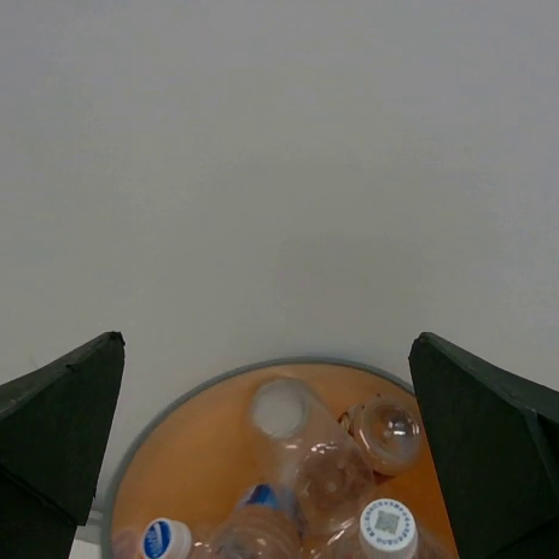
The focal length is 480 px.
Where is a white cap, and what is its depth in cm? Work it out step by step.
Location: (389, 528)
Edges: (360, 528), (415, 528)
Span in pixels = 415 - 360 = 55 px
Real span ≈ 3.1 cm
Distance from the camera = focal length · real span / span in pixels = 480 · 3.1 / 55 = 27.1 cm
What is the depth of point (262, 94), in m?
0.339
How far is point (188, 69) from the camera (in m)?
0.346
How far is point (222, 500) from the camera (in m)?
0.406
